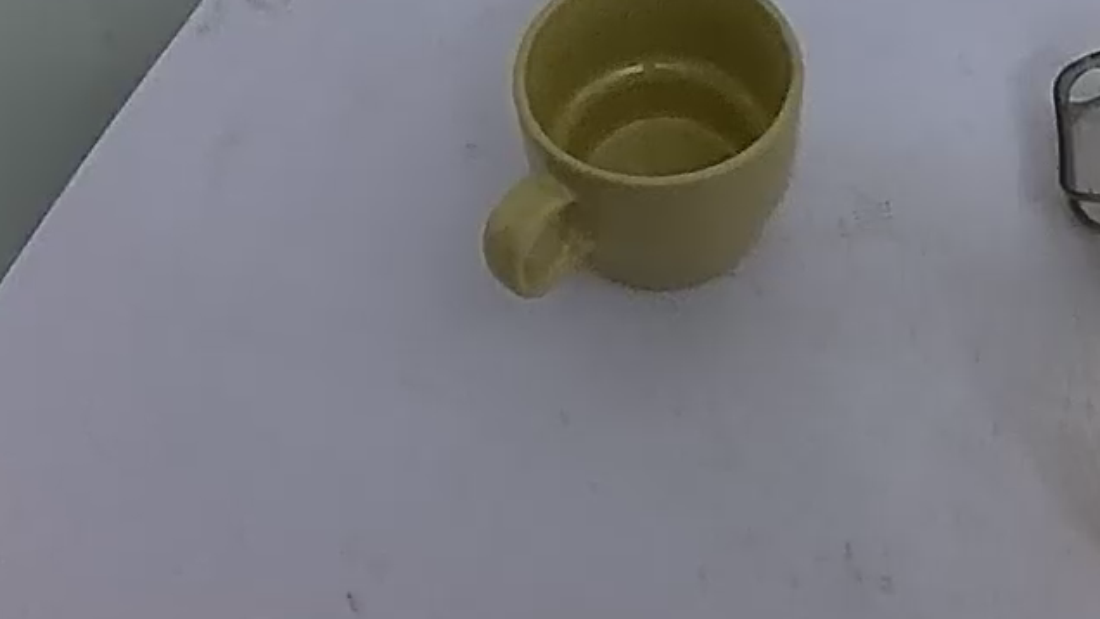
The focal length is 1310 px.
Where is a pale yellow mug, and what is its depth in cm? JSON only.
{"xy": [663, 73], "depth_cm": 43.2}
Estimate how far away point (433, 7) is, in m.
0.492
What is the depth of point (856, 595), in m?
0.388
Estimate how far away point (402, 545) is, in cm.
39.5
